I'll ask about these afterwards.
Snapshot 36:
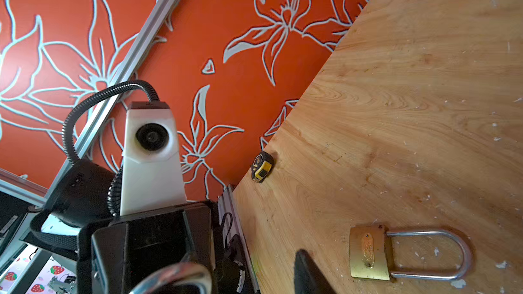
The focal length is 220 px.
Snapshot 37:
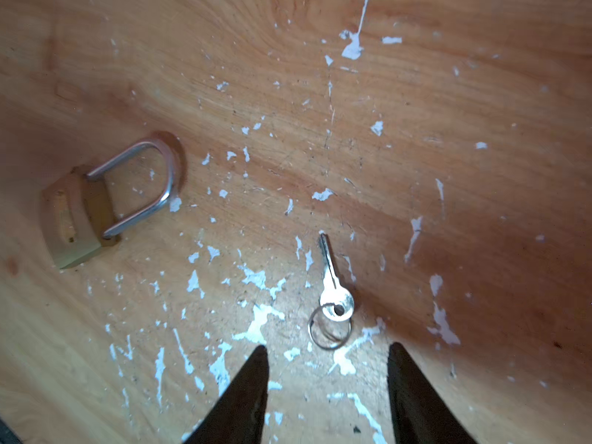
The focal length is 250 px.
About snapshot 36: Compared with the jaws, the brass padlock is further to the right in the image.
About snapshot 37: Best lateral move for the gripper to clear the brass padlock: right.
